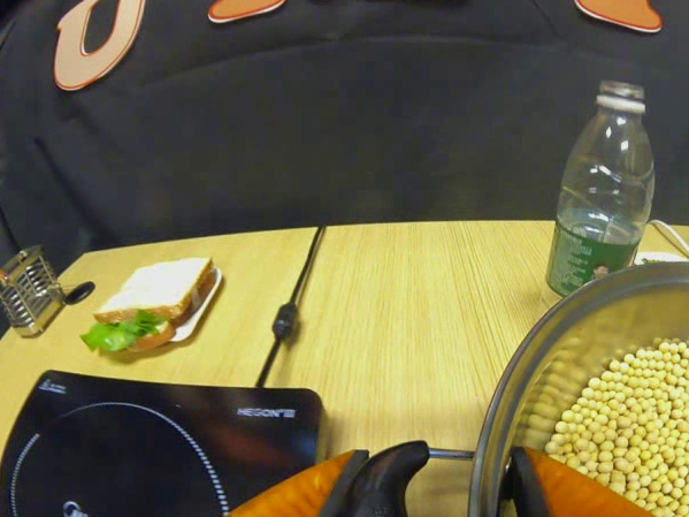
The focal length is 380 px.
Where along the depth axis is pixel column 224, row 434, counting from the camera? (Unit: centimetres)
17.2 centimeters
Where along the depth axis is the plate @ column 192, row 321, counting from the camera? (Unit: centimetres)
33.1 centimeters
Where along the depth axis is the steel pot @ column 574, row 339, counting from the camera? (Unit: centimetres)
14.4 centimeters
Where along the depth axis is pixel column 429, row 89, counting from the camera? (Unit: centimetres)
40.7 centimeters
